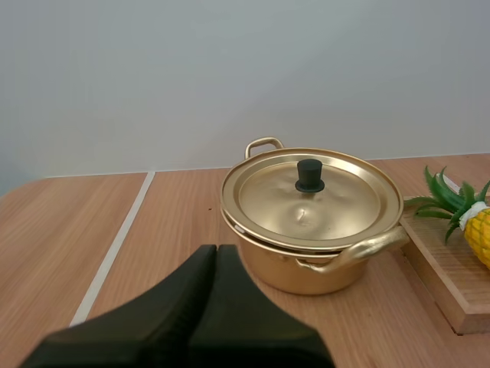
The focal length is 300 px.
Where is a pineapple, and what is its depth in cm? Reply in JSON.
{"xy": [467, 211], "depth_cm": 28.8}
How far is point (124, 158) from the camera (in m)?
0.489
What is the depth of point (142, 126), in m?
0.462
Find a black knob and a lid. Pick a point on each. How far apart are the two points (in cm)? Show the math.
Black knob: at (310, 183), depth: about 27.7 cm
Lid: at (302, 199), depth: about 27.2 cm
Gap in the image plane: about 1.7 cm
Depth gap = 27.7 - 27.2 = 0.5 cm
Distance = sqrt(gap in the image plane^2 + depth gap^2) = sqrt(1.7^2 + 0.5^2) = 1.8 cm
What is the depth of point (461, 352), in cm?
22.3
